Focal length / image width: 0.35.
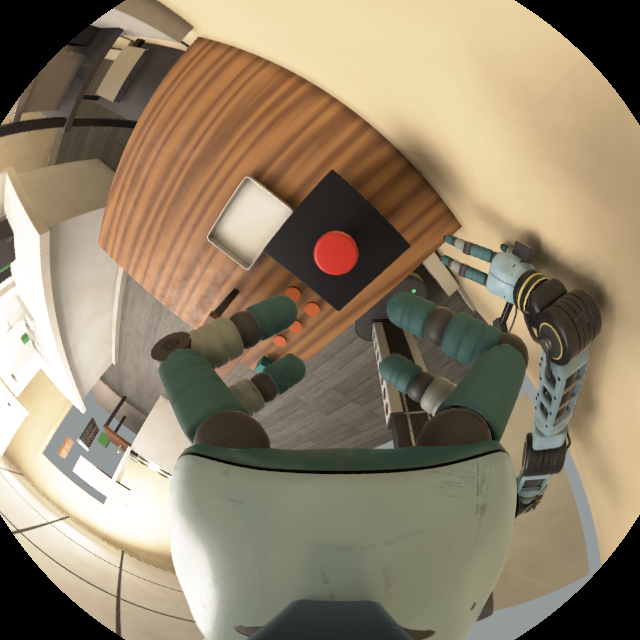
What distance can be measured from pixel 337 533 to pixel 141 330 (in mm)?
2658

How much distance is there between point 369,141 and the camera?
0.392 metres

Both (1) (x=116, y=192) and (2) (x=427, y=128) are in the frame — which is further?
(1) (x=116, y=192)

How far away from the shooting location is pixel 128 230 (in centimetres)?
52.4

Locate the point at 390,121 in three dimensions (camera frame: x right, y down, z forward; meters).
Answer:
(0.131, -0.368, 0.289)

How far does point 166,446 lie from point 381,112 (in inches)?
135.35

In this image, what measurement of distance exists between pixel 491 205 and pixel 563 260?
0.496 ft

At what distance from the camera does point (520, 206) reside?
0.185 m

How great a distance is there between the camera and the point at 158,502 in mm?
2179

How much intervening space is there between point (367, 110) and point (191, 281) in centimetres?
65.8

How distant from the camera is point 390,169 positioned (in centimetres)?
42.4

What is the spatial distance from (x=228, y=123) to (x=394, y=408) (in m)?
1.055

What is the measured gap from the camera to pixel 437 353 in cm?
173.5

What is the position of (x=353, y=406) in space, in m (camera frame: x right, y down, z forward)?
(0.343, 0.885, 2.177)

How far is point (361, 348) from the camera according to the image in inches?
69.09

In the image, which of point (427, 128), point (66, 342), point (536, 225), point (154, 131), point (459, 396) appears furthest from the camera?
point (66, 342)

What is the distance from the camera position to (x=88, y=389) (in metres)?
1.669

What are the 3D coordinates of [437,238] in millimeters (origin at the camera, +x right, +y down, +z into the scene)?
(302, -210, 501)

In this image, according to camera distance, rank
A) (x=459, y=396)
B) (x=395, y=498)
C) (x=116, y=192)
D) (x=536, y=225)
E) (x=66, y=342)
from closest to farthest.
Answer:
(x=395, y=498), (x=459, y=396), (x=536, y=225), (x=116, y=192), (x=66, y=342)

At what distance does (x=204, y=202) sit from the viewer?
48.8 centimetres

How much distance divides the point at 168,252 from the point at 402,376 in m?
0.729

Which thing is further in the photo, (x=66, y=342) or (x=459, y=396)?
(x=66, y=342)

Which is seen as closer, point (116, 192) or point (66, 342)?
point (116, 192)
